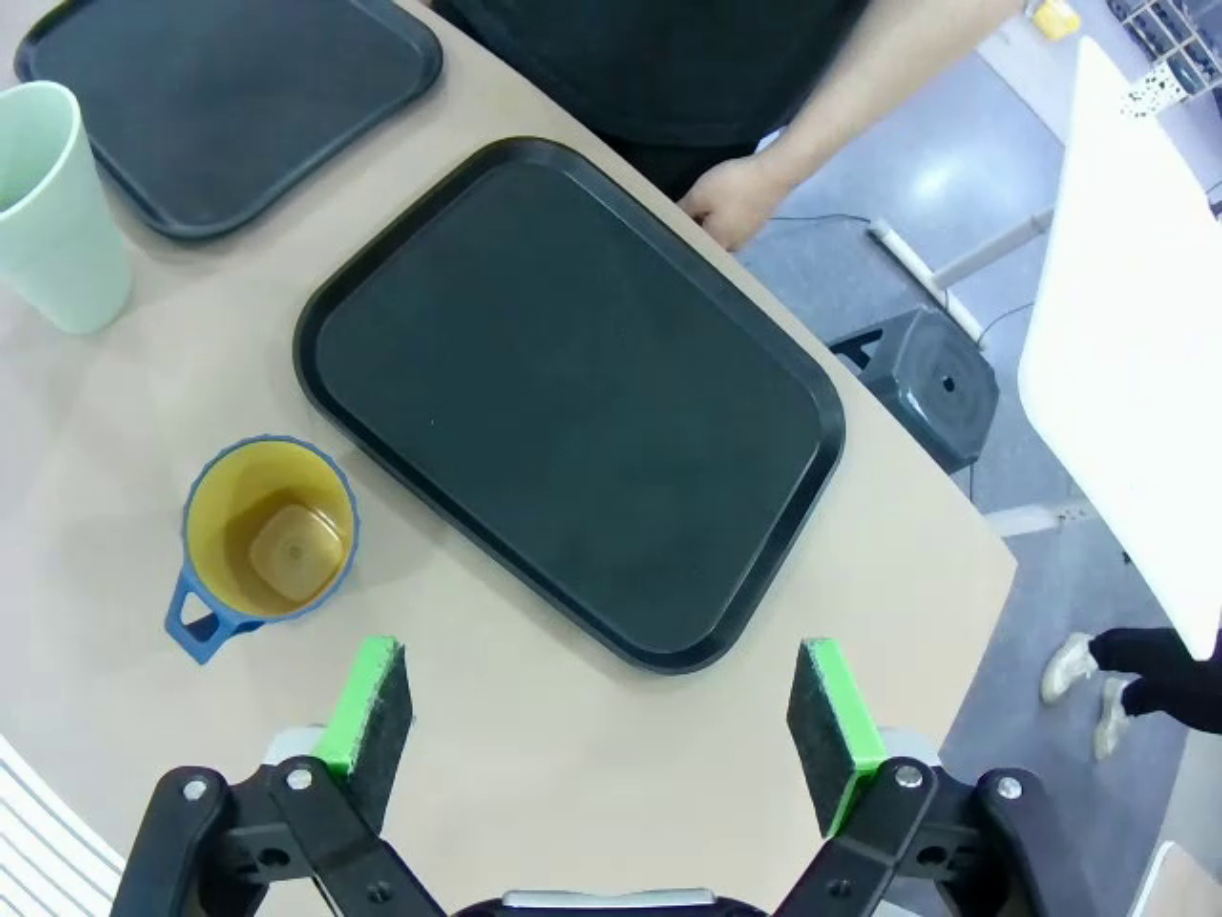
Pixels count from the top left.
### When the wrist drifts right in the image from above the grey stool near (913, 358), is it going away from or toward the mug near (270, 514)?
away from

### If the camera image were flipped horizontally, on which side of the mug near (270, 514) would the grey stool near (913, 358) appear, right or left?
left

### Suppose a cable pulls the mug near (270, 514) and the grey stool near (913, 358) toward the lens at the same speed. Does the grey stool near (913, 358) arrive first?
no

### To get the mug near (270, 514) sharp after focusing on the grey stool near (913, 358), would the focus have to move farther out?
no

